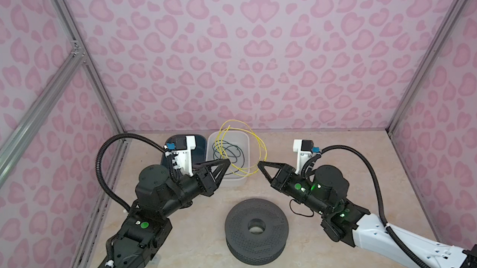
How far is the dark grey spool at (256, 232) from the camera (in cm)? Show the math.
Opposite edges: (224, 232), (289, 232)
Real span ≈ 20.1 cm
Span in pixels = 289 - 224 = 65 px
Focal length ≈ 280 px
Depth = focal length * real span / span in pixels = 280 * 20.1 / 65 = 86.6 cm
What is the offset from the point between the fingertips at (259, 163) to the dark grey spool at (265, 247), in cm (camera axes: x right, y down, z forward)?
2.5, 25.3, 9.4
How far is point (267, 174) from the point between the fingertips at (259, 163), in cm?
4.4
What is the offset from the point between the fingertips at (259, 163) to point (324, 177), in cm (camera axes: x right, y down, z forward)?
12.5, 2.6, -15.7
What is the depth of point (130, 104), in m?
1.160
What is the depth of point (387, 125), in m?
1.255
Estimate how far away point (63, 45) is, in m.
0.890
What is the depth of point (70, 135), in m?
0.934
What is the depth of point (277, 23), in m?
0.919
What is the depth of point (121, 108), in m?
1.164
